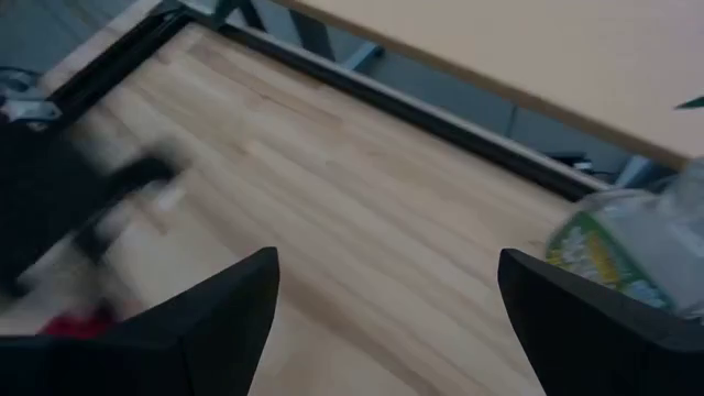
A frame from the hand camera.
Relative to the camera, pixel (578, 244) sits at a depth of 11 inches.
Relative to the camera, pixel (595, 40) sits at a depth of 17 inches.
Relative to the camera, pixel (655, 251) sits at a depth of 8 inches.
